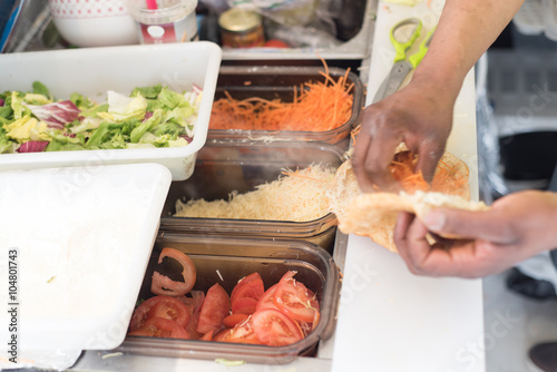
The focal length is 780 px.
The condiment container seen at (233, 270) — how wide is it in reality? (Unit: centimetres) Roughly 14.4 centimeters
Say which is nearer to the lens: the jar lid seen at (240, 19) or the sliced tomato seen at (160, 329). The sliced tomato
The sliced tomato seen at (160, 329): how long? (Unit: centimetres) Roughly 6.4 centimeters
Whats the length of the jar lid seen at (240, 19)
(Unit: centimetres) Roughly 6.7 centimeters
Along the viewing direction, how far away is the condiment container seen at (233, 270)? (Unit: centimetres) Roughly 94.4 centimeters
